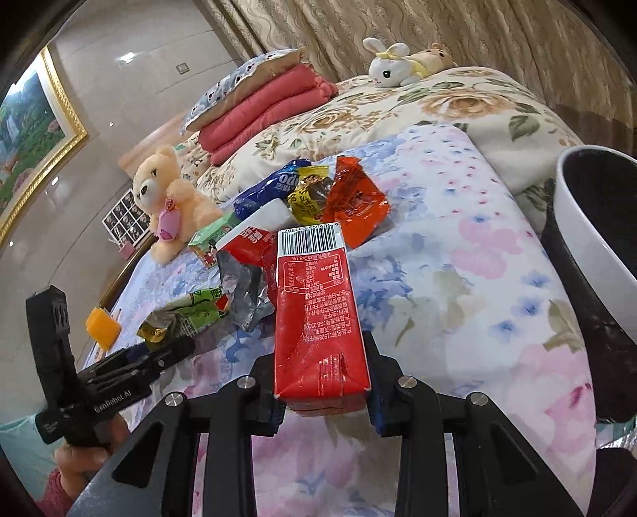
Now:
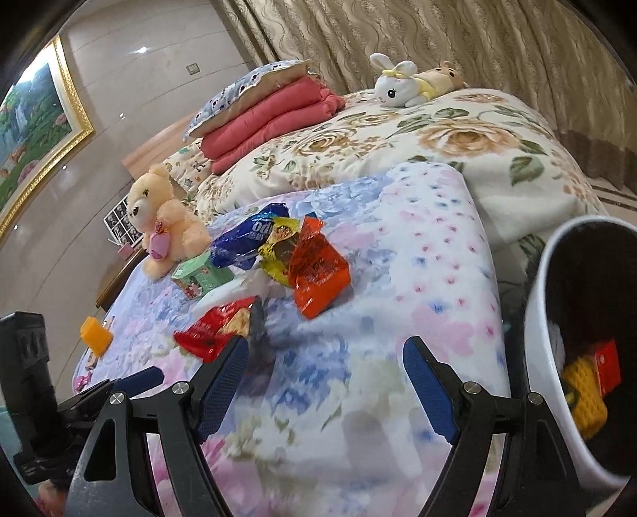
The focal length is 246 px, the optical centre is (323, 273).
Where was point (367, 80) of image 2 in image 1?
[357, 68]
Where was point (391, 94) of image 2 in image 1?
[386, 75]
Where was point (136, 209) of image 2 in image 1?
[145, 188]
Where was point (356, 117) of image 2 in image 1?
[355, 97]
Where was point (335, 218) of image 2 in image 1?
hidden
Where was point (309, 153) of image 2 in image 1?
[314, 130]
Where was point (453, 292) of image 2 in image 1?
[488, 209]
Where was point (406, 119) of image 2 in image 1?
[405, 93]
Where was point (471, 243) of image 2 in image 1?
[492, 177]
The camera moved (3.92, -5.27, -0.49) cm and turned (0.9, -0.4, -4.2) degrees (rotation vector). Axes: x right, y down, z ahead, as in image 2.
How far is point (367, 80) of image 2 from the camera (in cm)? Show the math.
Match in image 1: (357, 68)
Lens distortion: too large to triangulate
Estimated depth ≈ 112.8 cm
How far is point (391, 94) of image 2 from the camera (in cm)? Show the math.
Match in image 1: (386, 75)
Lens distortion: too large to triangulate
Estimated depth ≈ 55.3 cm
